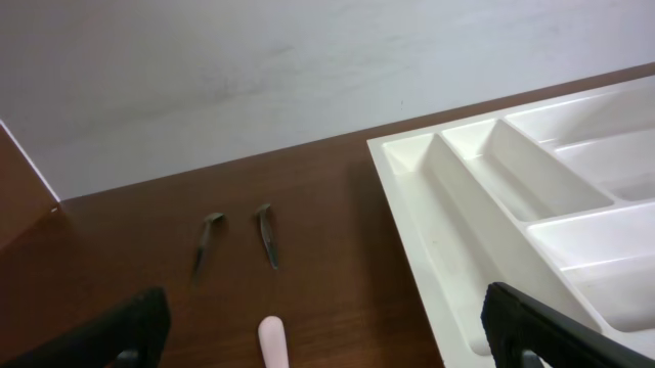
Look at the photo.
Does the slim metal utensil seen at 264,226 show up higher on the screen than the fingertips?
yes
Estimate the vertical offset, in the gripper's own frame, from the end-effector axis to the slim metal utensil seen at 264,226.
down 0.164 m
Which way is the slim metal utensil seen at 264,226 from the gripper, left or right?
left
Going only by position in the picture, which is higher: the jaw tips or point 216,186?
point 216,186
